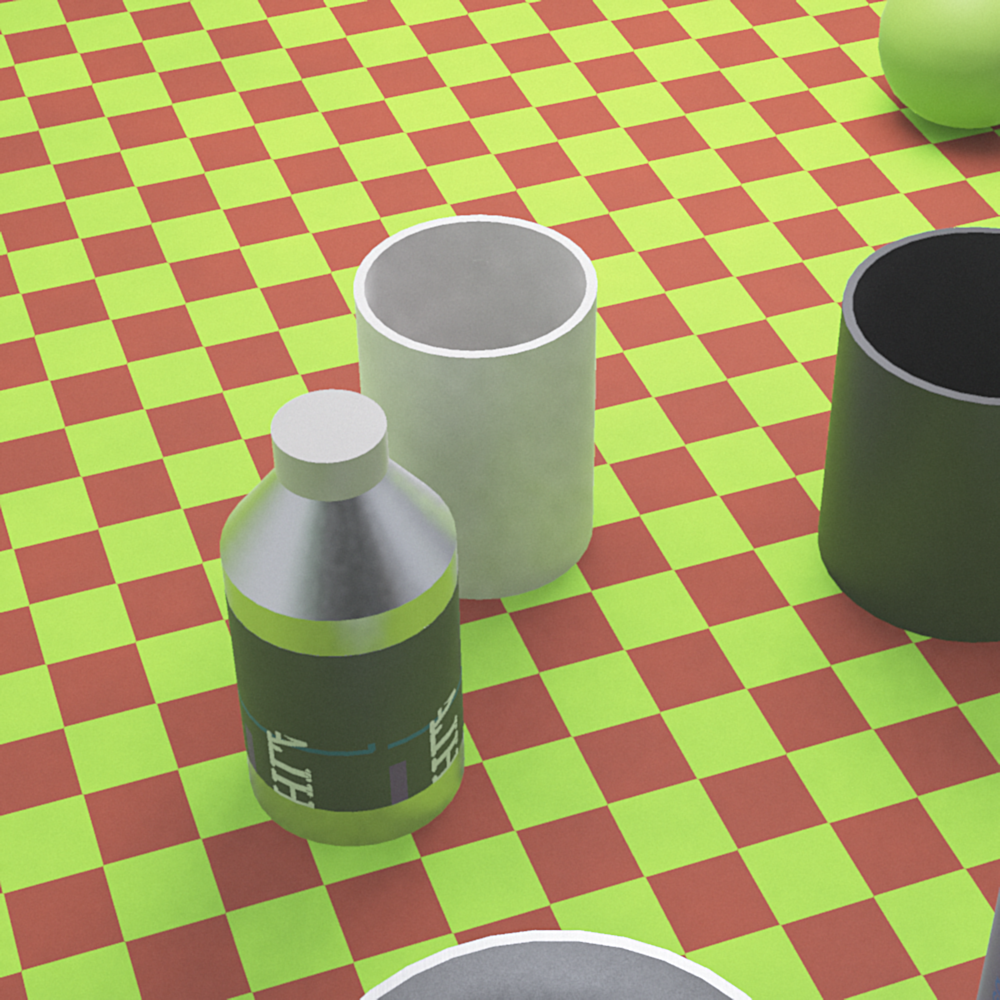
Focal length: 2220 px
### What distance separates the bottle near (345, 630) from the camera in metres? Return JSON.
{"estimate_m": 0.580}

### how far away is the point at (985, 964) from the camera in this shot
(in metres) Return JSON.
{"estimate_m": 0.507}

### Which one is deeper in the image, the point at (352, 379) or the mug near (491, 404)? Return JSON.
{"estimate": "point at (352, 379)"}

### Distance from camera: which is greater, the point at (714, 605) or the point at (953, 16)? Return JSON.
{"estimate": "point at (953, 16)"}

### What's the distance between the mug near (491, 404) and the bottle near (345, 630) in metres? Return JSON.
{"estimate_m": 0.109}

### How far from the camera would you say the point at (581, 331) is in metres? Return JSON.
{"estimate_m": 0.665}

